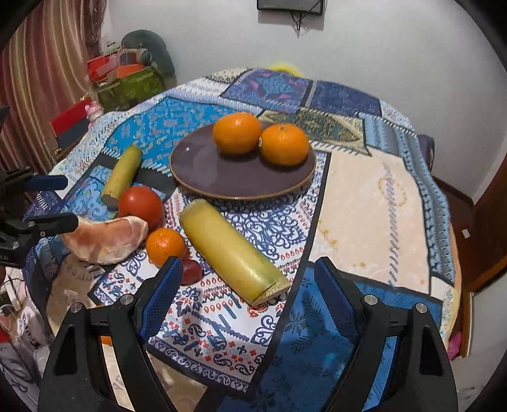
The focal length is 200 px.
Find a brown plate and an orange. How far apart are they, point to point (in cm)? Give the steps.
Brown plate: at (198, 165), depth ~ 25.0 cm
Orange: at (236, 132), depth ~ 23.4 cm
Gap across the image ~ 6.5 cm
Depth gap = 25.0 - 23.4 = 1.6 cm
Distance = sqrt(gap across the image**2 + depth gap**2) = sqrt(6.5**2 + 1.6**2) = 6.7 cm
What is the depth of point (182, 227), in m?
0.178
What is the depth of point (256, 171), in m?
0.247
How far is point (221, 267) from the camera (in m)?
0.151
